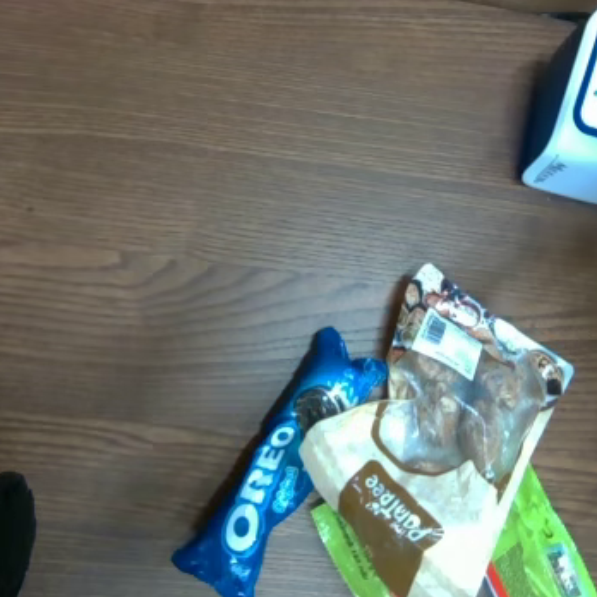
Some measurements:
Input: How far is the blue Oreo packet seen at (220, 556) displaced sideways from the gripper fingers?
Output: Left: 0.064 metres
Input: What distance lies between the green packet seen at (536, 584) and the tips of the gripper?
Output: ~0.381 metres
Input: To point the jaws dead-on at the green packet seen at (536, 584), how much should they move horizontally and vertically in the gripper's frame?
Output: Right: 0.157 metres, down: 0.283 metres
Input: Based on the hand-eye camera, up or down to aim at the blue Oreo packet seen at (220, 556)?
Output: Down
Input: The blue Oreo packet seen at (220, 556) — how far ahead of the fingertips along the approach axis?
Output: ~0.181 metres
